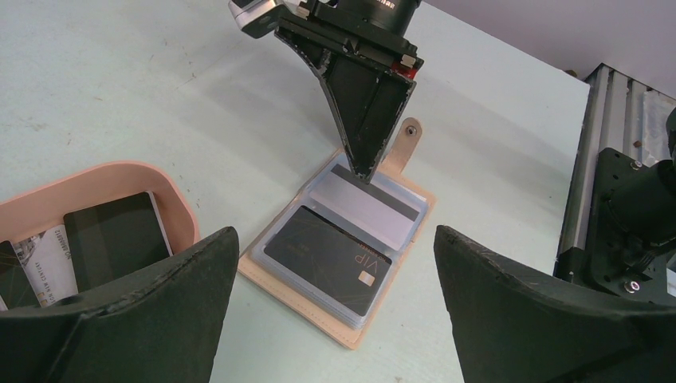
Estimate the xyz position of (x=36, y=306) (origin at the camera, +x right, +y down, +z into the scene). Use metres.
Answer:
(-0.180, 0.067, 0.202)

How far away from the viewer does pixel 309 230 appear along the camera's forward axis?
26.5 centimetres

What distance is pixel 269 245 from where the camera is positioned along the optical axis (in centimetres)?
25.1

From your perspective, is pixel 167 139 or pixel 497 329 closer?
pixel 497 329

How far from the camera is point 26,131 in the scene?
0.278 meters

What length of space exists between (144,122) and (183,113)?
0.034 metres

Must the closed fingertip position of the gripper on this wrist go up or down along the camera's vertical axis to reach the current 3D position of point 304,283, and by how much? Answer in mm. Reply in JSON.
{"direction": "down", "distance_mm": 46}

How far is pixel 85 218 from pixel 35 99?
0.148 metres

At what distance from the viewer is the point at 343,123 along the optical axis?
24.1cm

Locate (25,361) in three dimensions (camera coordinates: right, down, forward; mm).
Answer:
(-48, 26, 52)

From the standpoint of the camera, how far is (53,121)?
288 millimetres

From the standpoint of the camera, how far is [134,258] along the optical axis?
0.742 ft

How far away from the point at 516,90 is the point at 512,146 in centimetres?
11.2

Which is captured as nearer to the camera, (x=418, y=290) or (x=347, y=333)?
(x=347, y=333)

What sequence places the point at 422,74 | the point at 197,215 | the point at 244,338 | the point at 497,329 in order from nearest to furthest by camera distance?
the point at 497,329 → the point at 244,338 → the point at 197,215 → the point at 422,74

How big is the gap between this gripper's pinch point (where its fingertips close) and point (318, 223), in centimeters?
12.2

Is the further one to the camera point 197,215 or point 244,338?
point 197,215

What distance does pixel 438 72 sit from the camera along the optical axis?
43.5cm

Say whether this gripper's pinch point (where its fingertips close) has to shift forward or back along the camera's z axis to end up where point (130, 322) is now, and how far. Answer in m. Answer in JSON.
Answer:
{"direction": "back", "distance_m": 0.078}

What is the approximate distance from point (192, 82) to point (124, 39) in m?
0.095

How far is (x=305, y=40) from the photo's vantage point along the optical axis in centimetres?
22.4

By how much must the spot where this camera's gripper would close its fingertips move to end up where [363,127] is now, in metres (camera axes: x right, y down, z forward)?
(0.018, -0.063, 0.090)

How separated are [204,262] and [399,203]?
213 millimetres

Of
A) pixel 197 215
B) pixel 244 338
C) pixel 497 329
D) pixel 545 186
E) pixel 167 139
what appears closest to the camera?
pixel 497 329

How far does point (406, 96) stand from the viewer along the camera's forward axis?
0.223 m

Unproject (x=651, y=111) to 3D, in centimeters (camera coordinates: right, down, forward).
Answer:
(43.9, -11.5, 47.8)

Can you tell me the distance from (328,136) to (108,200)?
192mm
